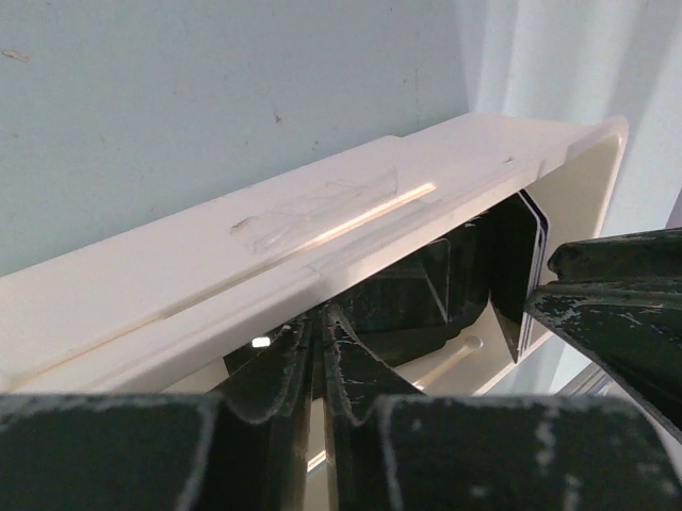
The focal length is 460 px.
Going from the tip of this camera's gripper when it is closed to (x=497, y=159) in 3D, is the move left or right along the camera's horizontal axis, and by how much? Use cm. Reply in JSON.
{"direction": "right", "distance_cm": 5.9}

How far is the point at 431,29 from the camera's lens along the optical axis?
175mm

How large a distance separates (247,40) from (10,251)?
84 millimetres

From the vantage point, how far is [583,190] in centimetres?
19.3

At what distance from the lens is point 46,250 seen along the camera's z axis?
11.5 cm

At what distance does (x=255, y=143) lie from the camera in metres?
0.14

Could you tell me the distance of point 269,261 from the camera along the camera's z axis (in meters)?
0.11

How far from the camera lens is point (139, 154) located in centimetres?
12.1

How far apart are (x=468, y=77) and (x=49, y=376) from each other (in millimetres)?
190

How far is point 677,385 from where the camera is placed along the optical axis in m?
0.13

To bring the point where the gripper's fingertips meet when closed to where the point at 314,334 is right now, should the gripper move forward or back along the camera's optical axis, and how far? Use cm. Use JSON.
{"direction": "back", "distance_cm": 3.0}

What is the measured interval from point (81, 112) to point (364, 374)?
92 millimetres

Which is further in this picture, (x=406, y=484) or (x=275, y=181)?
(x=275, y=181)

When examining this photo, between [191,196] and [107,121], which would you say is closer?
[107,121]

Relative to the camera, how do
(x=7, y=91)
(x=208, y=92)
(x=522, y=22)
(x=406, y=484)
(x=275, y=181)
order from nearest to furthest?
1. (x=406, y=484)
2. (x=7, y=91)
3. (x=208, y=92)
4. (x=275, y=181)
5. (x=522, y=22)

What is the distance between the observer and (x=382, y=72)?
0.17 metres

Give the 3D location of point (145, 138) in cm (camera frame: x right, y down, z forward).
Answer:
(-5.3, -3.2, 12.1)

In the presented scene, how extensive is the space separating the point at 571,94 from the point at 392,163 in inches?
6.70

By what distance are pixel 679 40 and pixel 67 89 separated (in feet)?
1.33

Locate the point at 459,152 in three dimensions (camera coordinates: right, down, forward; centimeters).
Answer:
(4.1, -3.6, 16.2)

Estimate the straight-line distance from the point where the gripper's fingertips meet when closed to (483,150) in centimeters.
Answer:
8.1

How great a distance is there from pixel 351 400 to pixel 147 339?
0.04 metres

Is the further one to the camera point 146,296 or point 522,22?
point 522,22

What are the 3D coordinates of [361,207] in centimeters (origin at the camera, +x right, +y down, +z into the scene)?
(0.6, -1.4, 13.0)

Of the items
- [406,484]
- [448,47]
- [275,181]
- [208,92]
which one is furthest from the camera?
[448,47]

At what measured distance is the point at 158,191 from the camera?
129 millimetres

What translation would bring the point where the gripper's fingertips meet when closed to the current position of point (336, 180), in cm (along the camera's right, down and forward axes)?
(0.7, -4.4, 0.1)
